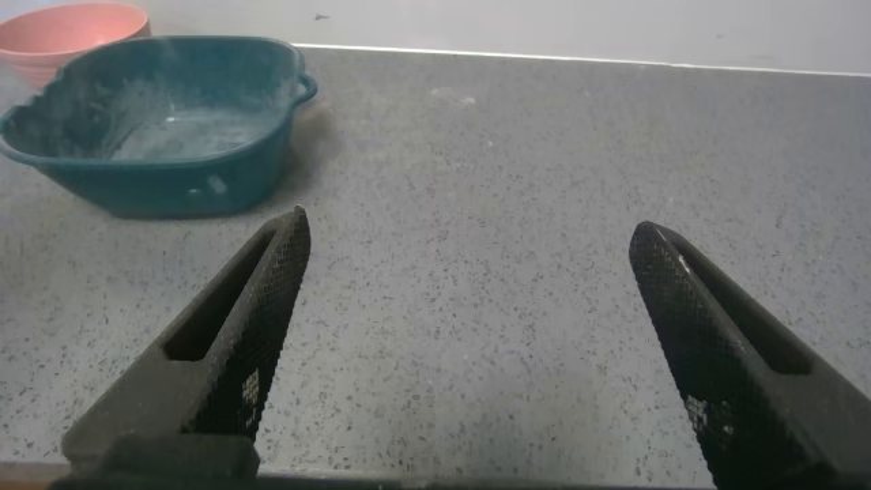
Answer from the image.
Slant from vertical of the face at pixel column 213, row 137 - 85°
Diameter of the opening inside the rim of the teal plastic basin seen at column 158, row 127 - 8.1 inches
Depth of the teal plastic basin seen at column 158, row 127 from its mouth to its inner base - 2.9 inches
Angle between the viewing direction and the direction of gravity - 45°
